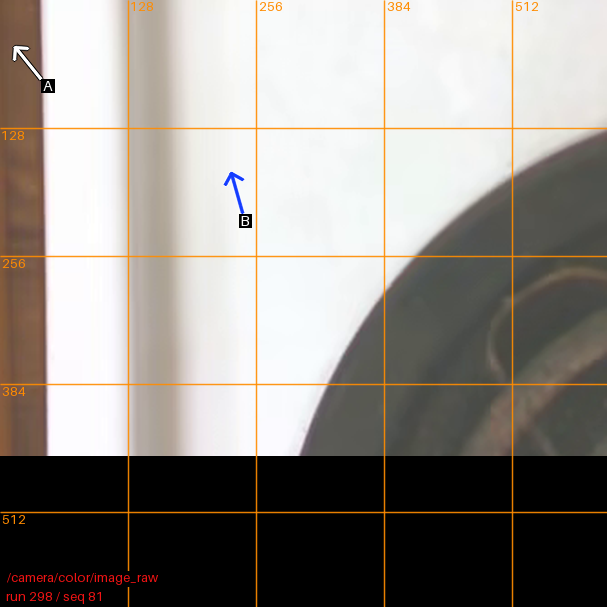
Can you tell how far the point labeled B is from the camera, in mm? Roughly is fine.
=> 220
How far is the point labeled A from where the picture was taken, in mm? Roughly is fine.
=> 236
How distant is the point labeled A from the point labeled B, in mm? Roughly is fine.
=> 55
